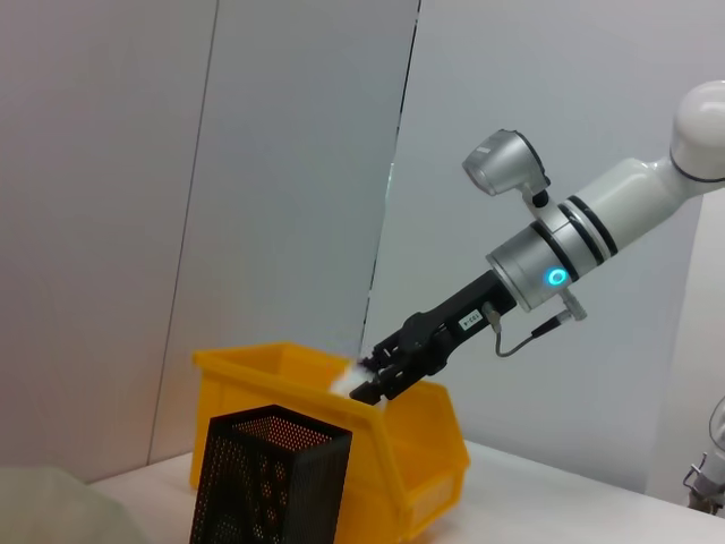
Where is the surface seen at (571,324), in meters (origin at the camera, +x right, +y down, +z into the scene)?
(0.278, 0.064, 0.891)

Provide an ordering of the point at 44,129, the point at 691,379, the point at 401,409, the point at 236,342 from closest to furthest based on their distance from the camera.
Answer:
the point at 44,129 → the point at 401,409 → the point at 236,342 → the point at 691,379

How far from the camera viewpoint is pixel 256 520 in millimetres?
436

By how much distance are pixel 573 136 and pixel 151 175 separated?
55.5cm

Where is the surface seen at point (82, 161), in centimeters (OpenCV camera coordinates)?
(-20.5, -8.6, 52.4)

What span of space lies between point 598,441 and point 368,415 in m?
0.483

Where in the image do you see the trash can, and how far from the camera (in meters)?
(419, 465), 0.624 meters

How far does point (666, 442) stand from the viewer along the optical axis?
2.337 meters

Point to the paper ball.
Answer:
[343, 380]

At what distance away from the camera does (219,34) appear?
24.90 inches

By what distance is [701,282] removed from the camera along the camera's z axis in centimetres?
230.0

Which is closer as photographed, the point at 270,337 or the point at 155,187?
the point at 155,187

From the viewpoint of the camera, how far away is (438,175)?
96.8cm

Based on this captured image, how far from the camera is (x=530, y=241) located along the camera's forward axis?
559 mm

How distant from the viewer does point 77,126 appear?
0.515m

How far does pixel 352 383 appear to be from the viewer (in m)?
0.595

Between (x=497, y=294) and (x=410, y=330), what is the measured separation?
0.260 feet

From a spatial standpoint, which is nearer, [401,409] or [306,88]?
[401,409]

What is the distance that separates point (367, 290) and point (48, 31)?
1.973 ft
